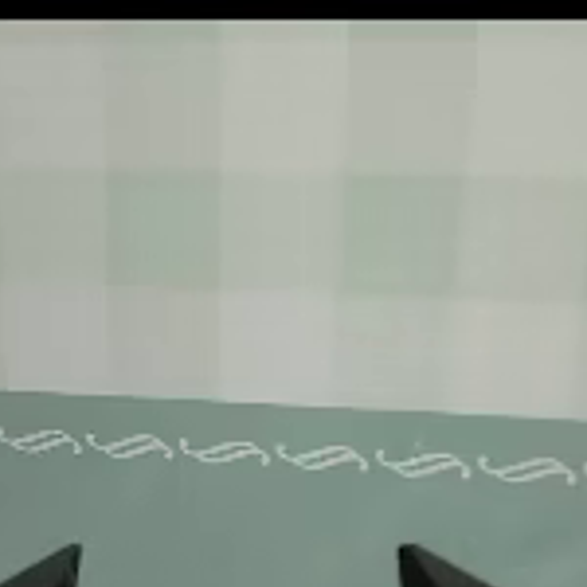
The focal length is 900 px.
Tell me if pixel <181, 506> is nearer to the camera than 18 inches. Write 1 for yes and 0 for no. 1
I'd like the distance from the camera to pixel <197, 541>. ~12.9 inches
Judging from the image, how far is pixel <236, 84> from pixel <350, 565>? ~6.8 inches
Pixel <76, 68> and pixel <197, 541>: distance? ~6.8 inches
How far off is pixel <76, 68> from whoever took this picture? ~12.0 inches
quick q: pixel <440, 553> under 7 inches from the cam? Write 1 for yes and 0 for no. 0
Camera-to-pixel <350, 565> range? ~12.7 inches
